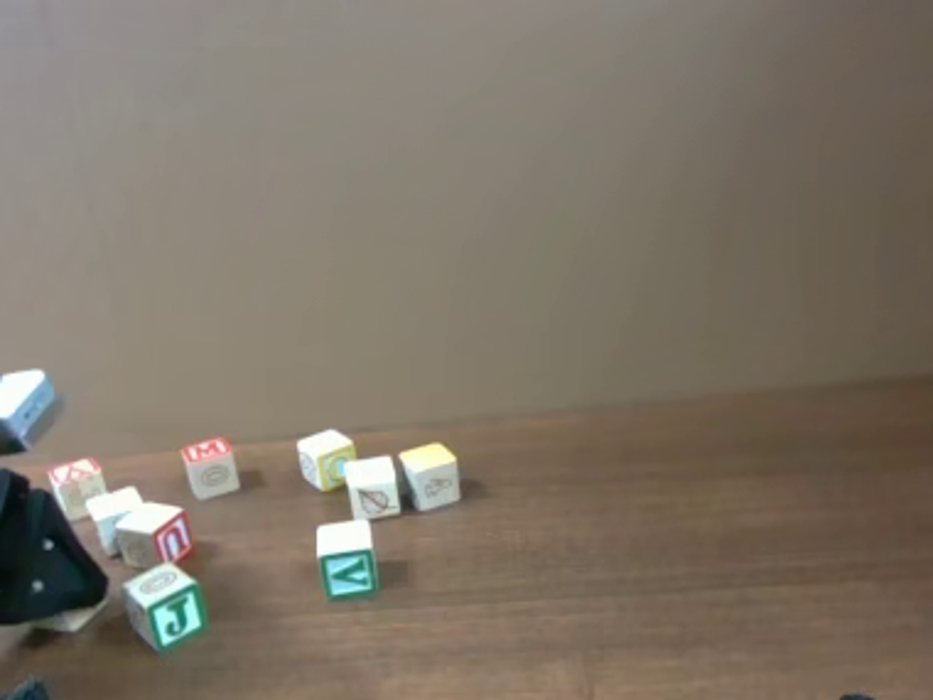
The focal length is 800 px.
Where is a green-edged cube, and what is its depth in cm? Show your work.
Pixel: (165, 610)
Edge pixels: (148, 571), (183, 641)
Size in the image = sqrt((183 - 148)**2 + (641 - 571)**2) = 78 px
True size ~ 4.2 cm
Depth = focal length * true size / size in the image = 800 * 4.2 / 78 = 43.1 cm
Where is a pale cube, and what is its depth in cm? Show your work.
Pixel: (428, 462)
Edge pixels: (423, 448), (442, 504)
Size in the image = sqrt((442 - 423)**2 + (504 - 448)**2) = 59 px
True size ~ 3.8 cm
Depth = focal length * true size / size in the image = 800 * 3.8 / 59 = 51.5 cm
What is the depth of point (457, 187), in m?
0.568
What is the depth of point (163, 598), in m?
0.406
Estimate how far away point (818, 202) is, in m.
0.581
